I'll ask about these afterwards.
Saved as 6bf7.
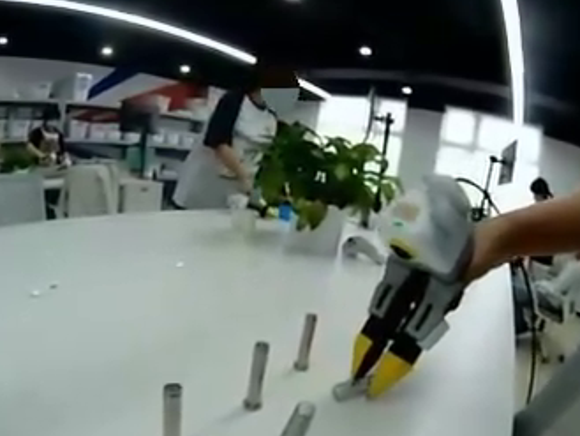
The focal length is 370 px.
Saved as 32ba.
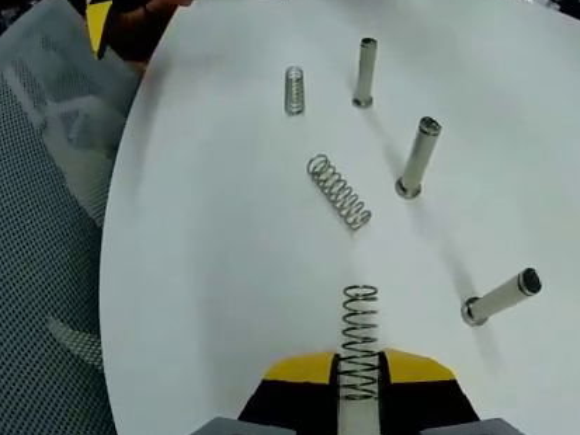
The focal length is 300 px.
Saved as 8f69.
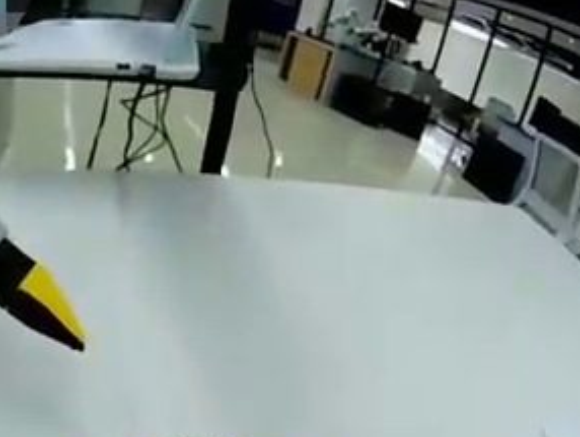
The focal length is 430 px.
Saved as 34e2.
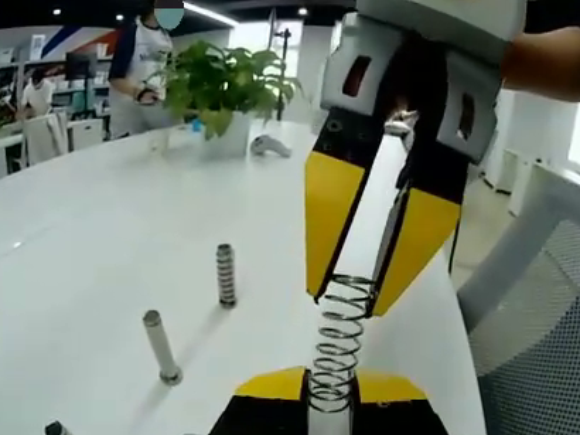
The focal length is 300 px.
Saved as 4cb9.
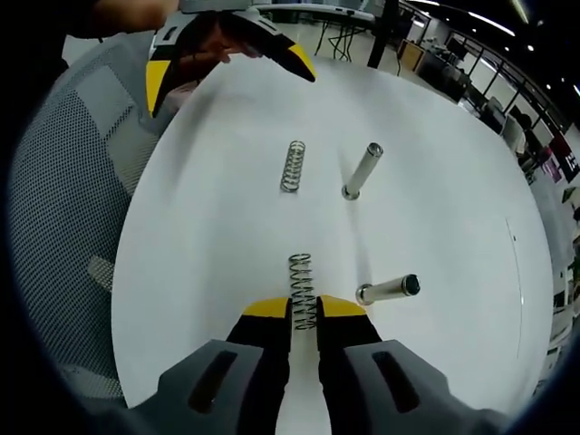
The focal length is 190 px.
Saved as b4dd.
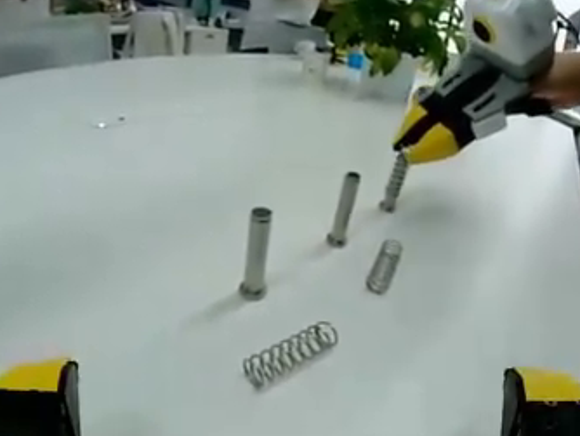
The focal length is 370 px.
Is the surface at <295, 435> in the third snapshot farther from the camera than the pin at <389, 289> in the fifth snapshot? Yes
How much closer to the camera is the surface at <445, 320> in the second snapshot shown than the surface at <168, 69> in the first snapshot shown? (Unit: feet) 16.4 ft
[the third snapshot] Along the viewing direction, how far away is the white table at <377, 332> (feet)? 1.2 ft
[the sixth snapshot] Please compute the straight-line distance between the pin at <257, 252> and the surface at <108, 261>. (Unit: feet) 0.4 ft
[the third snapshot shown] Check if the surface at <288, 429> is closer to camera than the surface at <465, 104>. Yes
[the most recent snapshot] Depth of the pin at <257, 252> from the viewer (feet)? 0.7 ft
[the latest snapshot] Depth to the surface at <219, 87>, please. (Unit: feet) 2.4 ft
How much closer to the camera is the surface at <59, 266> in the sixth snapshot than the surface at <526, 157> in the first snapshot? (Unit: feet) 13.1 ft
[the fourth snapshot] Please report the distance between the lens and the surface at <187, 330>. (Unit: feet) 0.7 ft
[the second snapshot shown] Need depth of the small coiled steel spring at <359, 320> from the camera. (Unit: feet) 0.5 ft
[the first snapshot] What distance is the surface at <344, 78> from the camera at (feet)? 17.1 ft
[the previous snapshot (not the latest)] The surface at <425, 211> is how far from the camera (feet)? 0.6 ft
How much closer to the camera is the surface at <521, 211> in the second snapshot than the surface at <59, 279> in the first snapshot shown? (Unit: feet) 1.1 ft
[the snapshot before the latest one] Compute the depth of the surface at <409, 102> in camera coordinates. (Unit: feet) 1.0 ft
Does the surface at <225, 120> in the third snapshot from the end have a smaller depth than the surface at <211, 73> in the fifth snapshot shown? No
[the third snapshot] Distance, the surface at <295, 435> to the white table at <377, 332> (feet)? 0.5 ft
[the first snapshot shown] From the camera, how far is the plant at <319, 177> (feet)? 3.0 ft
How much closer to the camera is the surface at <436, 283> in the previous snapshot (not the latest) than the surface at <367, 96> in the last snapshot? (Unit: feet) 2.4 ft
